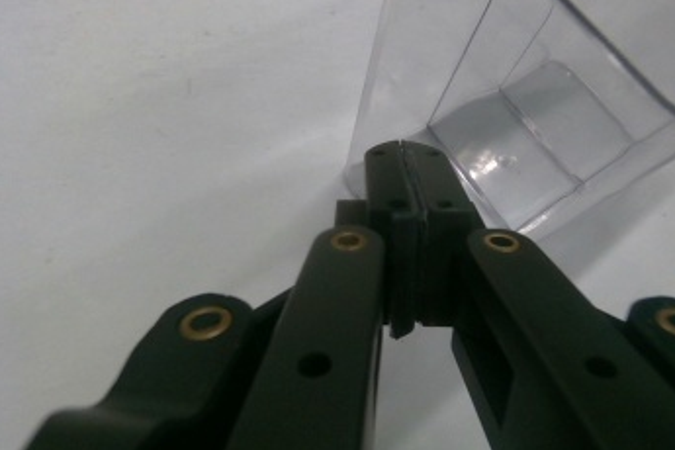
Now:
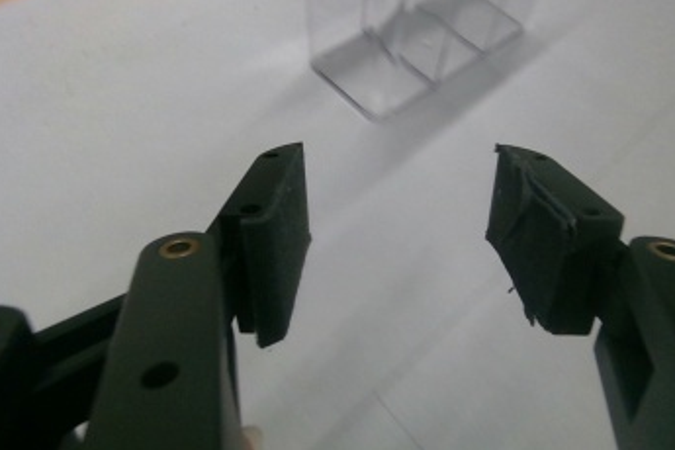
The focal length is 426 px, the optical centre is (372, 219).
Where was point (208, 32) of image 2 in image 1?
[363, 26]
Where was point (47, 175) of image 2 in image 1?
[169, 216]
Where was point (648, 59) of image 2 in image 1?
out of view
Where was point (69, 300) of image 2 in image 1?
hidden
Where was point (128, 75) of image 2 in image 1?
[265, 74]
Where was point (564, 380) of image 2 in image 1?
out of view
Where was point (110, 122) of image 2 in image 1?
[247, 144]
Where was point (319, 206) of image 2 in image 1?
hidden
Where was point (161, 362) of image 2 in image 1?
on the gripper
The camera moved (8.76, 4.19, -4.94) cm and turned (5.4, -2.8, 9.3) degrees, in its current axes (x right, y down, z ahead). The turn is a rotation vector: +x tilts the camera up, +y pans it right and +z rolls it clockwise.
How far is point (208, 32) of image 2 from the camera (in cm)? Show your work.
In image 1: (363, 26)
Lens distortion: small
Corrected for the turn = (363, 26) rotated by (-5.4, 2.8, -9.3) degrees = (357, 75)
Shift in x = 357 - 208 = 149 px
Pixels from centre = 357 - 372 = -15 px
Depth = (focal length × move right - pixels from centre × move ahead) / shift = (426 × 8.76 - (-15) × (-4.94)) / 149 = (3731.76 - 74.1) / 149 = 3657.66 / 149 = 24.5 cm
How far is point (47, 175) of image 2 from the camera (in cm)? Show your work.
In image 1: (169, 216)
Lens distortion: small
Corrected for the turn = (169, 216) rotated by (-5.4, 2.8, -9.3) degrees = (198, 286)
Shift in x = 198 - 47 = 151 px
Pixels from centre = 198 - 372 = -174 px
Depth = (focal length × move right - pixels from centre × move ahead) / shift = (426 × 8.76 - (-174) × (-4.94)) / 151 = (3731.76 - 859.56) / 151 = 2872.2 / 151 = 19.0 cm
